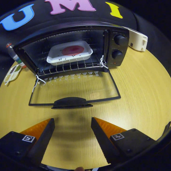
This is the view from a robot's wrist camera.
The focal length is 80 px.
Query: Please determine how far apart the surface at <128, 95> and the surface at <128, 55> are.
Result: 10.8 in.
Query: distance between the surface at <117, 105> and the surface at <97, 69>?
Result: 6.6 in.
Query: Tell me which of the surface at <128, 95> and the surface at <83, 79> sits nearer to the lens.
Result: The surface at <128, 95>.
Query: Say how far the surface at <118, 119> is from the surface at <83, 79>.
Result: 8.0 in.
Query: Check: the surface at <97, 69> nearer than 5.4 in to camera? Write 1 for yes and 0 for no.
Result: 0
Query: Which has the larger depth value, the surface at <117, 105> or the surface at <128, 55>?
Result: The surface at <128, 55>.
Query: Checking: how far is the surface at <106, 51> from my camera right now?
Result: 8.5 in.
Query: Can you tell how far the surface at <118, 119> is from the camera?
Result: 7.5 in.
